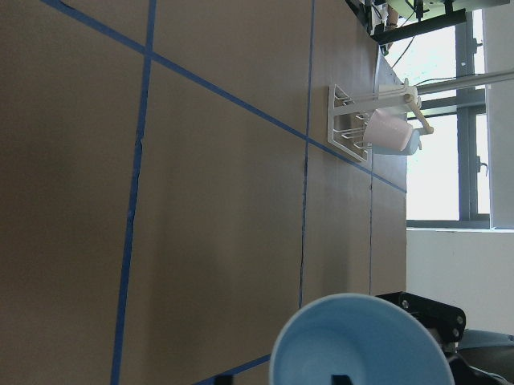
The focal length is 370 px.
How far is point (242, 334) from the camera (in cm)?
56.0
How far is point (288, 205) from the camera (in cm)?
68.1
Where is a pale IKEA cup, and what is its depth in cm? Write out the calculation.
Position in the image: (388, 131)
Endpoints: (368, 123), (408, 141)
Span in the image = √((408 - 368)² + (141 - 123)²) = 44 px
Actual span ≈ 8.8 cm
Depth = focal length · actual span / span in the image = 370 · 8.8 / 44 = 74.0 cm
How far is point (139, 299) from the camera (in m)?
0.410
